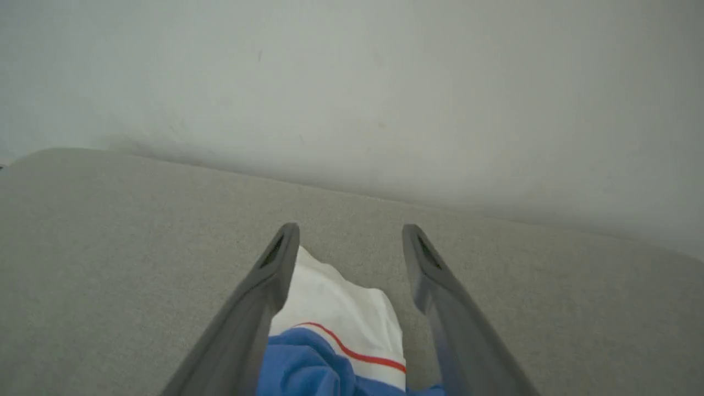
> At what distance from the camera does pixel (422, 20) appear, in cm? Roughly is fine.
24 cm
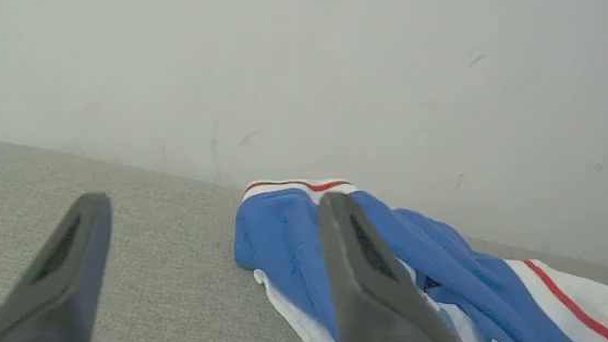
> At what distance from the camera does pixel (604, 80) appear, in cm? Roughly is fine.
54 cm
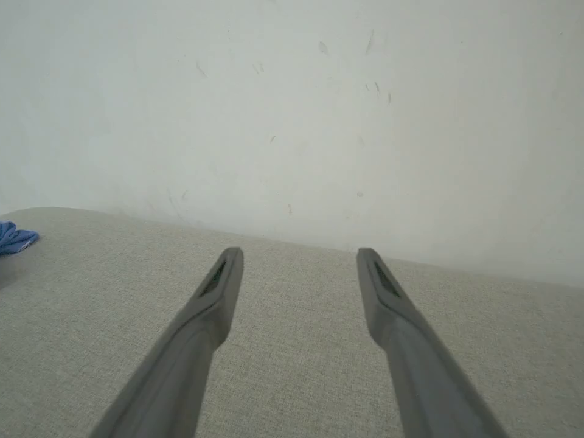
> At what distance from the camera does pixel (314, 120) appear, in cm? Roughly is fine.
46 cm
